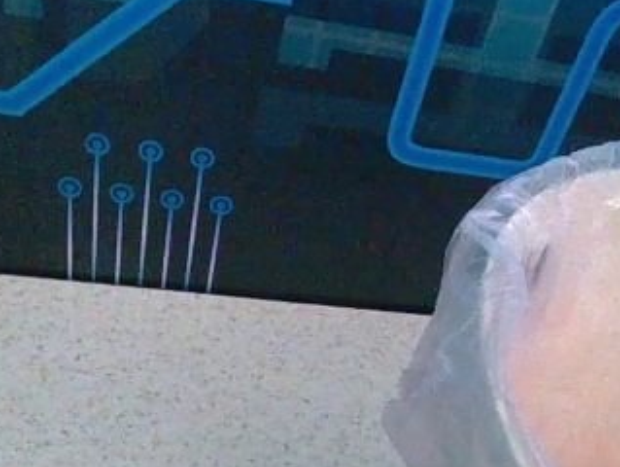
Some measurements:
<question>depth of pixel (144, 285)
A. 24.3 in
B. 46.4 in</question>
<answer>A</answer>
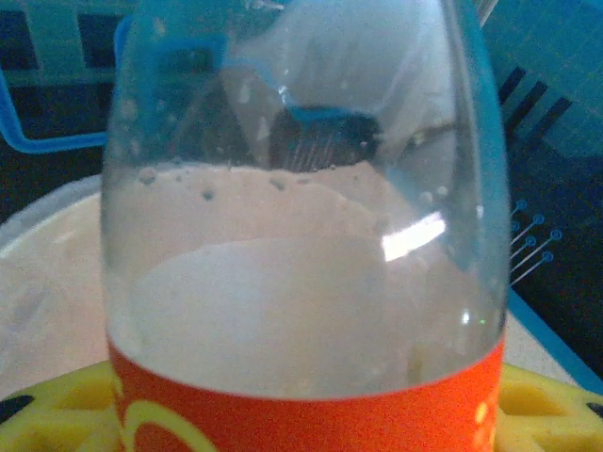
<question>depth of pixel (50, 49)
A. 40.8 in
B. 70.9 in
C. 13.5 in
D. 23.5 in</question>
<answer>C</answer>
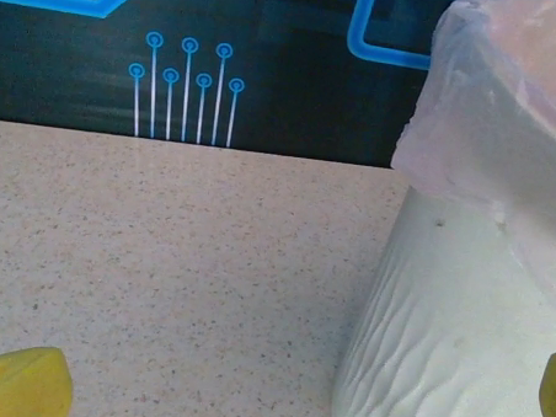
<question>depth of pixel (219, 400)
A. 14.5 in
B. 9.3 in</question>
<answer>A</answer>
